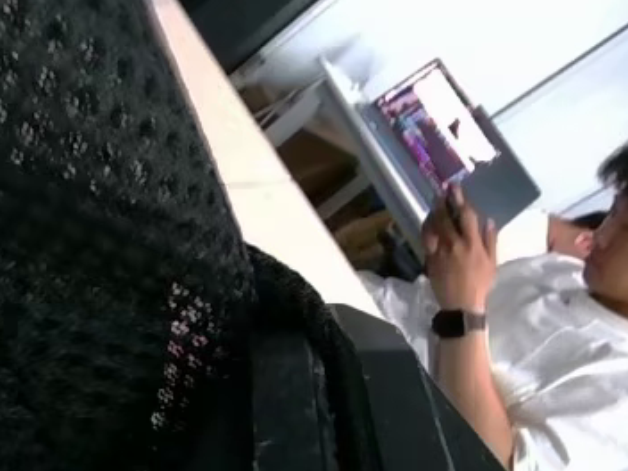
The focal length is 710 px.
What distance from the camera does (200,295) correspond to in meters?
0.077

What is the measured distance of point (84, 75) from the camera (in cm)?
6.7

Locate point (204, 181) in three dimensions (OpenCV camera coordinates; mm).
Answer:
(-12, -6, 75)

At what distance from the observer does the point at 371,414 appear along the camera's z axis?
0.219 ft

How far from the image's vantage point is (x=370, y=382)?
71 mm

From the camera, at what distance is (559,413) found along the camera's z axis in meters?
0.907

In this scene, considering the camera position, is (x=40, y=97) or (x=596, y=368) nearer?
(x=40, y=97)

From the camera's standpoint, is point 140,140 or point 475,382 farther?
point 475,382

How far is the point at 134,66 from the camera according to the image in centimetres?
7.0

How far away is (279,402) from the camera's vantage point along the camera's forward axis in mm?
67

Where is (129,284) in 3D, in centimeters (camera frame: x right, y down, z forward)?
(-2.1, 0.6, 7.7)

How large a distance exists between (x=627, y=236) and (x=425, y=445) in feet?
3.274

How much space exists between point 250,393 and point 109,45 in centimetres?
3.7

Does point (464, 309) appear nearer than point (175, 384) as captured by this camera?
No

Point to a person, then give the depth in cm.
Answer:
(584,327), 96.9 cm

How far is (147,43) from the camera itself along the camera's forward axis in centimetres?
7.1

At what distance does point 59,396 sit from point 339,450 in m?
0.034
